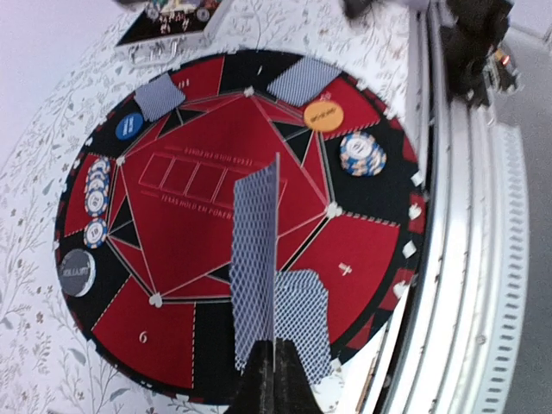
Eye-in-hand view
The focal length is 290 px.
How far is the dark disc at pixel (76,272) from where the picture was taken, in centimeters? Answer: 29.9cm
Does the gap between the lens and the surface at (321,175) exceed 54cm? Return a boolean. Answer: False
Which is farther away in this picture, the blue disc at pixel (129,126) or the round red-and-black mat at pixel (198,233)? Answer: The blue disc
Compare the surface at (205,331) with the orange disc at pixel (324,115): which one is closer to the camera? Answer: The surface at (205,331)
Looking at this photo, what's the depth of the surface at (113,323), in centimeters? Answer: 27.7cm
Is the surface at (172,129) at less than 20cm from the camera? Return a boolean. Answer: False
